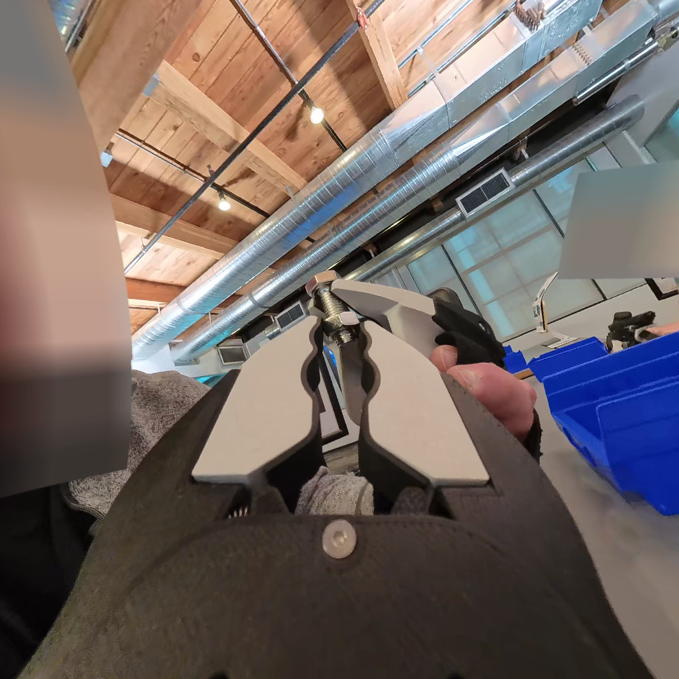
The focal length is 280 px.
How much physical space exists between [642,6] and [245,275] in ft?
14.230

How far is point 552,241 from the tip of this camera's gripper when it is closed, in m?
5.516

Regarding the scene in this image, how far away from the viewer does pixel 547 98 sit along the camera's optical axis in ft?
8.759

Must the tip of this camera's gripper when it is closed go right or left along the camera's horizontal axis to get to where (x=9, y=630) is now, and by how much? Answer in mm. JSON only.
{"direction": "left", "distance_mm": 225}

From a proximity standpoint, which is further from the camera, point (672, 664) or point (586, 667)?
point (672, 664)

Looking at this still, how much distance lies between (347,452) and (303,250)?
322.5cm

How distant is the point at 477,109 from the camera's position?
9.910 feet

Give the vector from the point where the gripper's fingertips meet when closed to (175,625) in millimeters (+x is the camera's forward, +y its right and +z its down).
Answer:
(-104, -24, 49)

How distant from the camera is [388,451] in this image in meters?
0.069

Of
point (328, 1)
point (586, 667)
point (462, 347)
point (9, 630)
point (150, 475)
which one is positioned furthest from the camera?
point (328, 1)

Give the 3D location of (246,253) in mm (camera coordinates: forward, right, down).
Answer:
(3327, -1084, -1010)

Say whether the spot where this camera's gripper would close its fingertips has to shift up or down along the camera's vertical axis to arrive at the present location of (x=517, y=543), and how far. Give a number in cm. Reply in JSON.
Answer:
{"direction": "down", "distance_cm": 4.6}

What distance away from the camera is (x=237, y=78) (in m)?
2.194

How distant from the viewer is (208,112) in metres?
2.109

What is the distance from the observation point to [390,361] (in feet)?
0.326

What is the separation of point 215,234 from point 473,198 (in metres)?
3.536

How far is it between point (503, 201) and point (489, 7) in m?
2.695

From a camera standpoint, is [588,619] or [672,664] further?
[672,664]

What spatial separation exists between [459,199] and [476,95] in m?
1.774

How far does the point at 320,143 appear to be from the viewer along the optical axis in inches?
118.06

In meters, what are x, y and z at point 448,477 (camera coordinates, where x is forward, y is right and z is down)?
(0.064, 0.024, 0.031)

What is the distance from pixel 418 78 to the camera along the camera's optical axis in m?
2.722

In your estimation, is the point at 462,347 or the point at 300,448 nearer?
the point at 300,448

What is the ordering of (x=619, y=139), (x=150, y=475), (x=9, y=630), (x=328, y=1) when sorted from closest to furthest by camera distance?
1. (x=150, y=475)
2. (x=9, y=630)
3. (x=328, y=1)
4. (x=619, y=139)

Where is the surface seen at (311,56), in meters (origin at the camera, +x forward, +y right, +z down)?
(2.236, -0.223, -2.220)

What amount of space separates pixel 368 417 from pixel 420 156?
3948mm

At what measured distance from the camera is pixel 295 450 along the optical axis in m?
0.070
